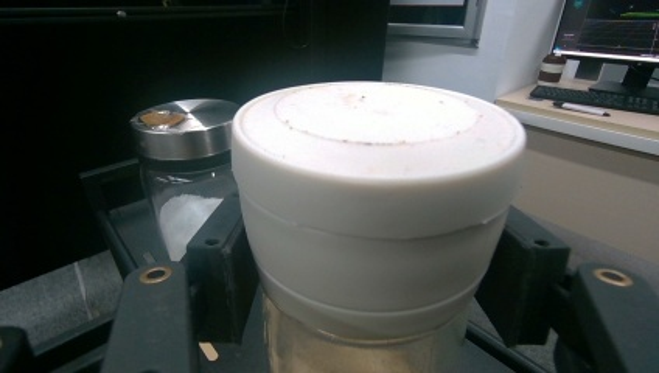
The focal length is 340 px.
Pixel (322, 142) sits 0.06 m from the camera.
Measured in 3D, the distance from pixel (173, 275) to pixel (75, 246) is 1.34 m.
Of the two, pixel (75, 246) and pixel (243, 146), the one nearest the camera is pixel (243, 146).
The camera is separated from pixel (376, 219) by 0.05 m.
Along the camera's viewing axis, pixel (546, 157) is 1.16 m out.
From the lens, pixel (544, 67) is about 1.30 m away.
The image puts pixel (173, 275) at a depth of 0.07 m.
